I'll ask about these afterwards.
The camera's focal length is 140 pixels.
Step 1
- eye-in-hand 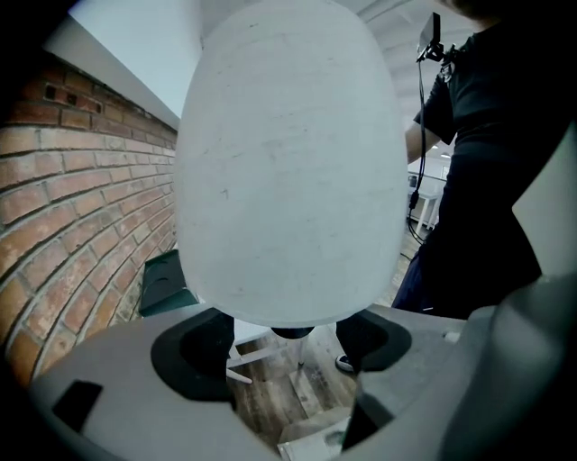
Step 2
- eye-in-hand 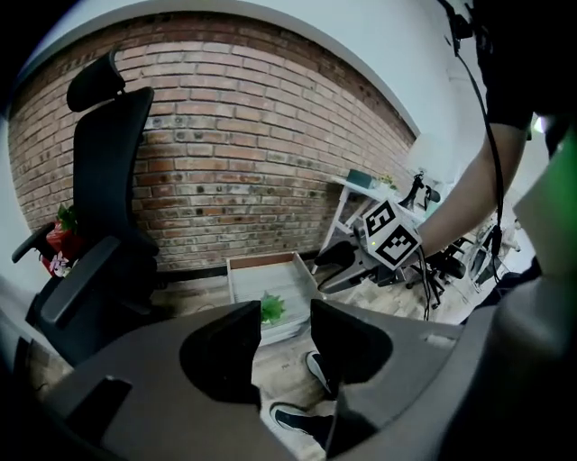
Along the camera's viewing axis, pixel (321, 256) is 307 millimetres out.
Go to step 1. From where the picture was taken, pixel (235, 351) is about 357 millimetres away.
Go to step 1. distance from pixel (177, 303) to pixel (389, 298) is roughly 1634 millimetres
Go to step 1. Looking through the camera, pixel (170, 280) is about 290 millimetres away.
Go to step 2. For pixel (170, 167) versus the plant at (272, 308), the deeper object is pixel (170, 167).
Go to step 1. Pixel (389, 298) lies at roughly 1126 millimetres from the camera.
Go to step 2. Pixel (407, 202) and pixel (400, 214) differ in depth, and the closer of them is pixel (400, 214).
